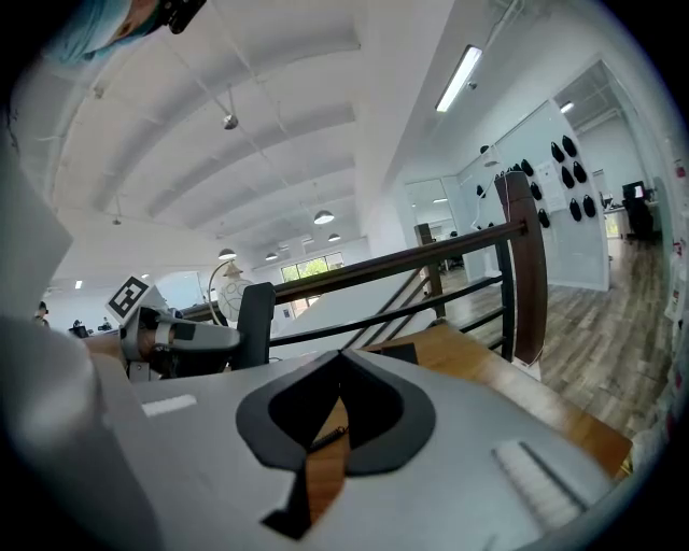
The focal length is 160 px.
- From this vantage point, how far off is the point at (297, 131)? No need to be exact.
- 2.6 metres
- Please determine how far apart the point at (297, 131) and the point at (470, 269) are. No need to be exact.
- 4.6 metres
- What depth would a depth sensor at the camera report for the point at (332, 137)? No need to be exact.
- 3.0 metres
- camera to the point at (326, 276) distance pls
No need to be exact.
- 0.6 metres
- Identify the one closer to the camera: the point at (314, 173) or the point at (452, 185).
- the point at (452, 185)
- If you measured from the camera, would the point at (470, 269) or the point at (206, 222) be closer?
- the point at (470, 269)
